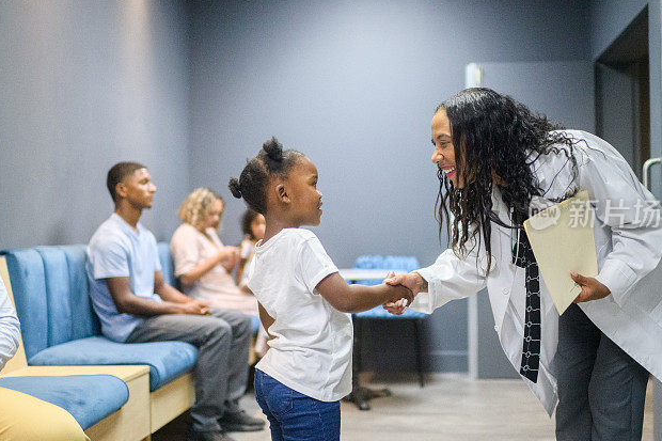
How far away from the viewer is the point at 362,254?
17.4 feet

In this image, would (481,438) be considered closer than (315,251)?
No

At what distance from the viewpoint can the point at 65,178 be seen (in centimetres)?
356

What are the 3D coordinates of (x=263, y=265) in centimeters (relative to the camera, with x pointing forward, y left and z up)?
(170, 16, -10)

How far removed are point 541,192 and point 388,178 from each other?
11.9ft

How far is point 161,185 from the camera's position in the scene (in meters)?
4.89

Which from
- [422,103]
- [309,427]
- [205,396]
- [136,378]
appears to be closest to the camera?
[309,427]

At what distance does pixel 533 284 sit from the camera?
69.8 inches

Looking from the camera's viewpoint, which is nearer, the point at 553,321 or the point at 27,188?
the point at 553,321

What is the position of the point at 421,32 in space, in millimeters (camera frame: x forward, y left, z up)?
(5296, -657, 1368)

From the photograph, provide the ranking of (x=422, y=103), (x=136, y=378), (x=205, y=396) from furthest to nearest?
1. (x=422, y=103)
2. (x=205, y=396)
3. (x=136, y=378)

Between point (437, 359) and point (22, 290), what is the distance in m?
3.18

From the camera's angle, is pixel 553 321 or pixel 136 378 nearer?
pixel 553 321

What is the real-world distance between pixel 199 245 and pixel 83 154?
90cm

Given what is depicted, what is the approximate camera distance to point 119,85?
4.20 metres

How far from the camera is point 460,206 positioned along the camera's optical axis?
1.79m

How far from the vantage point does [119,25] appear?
4.20 metres

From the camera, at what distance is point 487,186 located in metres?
1.69

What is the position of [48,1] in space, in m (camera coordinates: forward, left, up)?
(3.41, 1.32, 1.02)

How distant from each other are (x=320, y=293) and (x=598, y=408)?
729 mm

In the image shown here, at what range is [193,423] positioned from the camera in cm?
329

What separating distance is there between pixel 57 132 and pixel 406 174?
2.59 meters

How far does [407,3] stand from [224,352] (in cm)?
313
